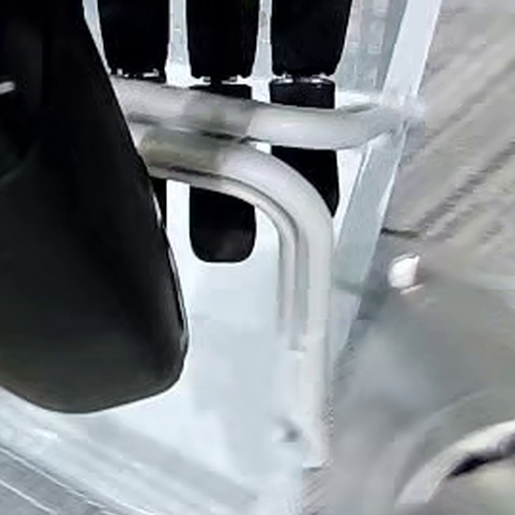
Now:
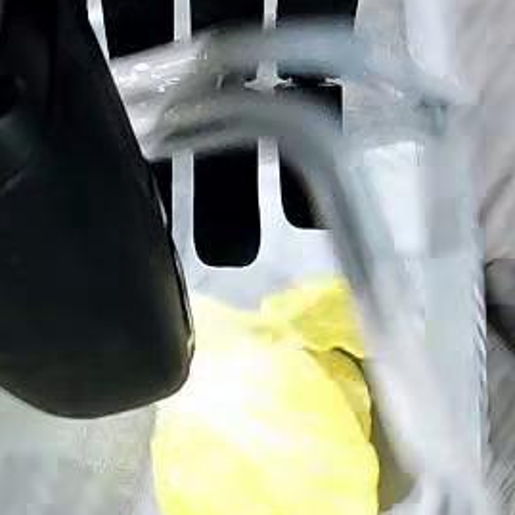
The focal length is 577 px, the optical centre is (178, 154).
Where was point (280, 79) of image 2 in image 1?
moved
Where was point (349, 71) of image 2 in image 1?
moved
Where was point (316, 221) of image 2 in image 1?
moved
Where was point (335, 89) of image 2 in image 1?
on the gripper
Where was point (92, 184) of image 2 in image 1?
on the gripper
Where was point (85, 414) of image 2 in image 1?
on the gripper
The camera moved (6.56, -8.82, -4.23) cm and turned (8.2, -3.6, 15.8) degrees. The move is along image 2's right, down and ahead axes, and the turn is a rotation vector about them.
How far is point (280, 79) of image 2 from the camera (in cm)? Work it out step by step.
Same point in image 1: it moved, so can't triangulate
Depth by eye ≈ 11.1 cm
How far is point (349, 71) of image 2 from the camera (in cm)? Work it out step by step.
Same point in image 1: it moved, so can't triangulate
Depth by eye ≈ 11.0 cm
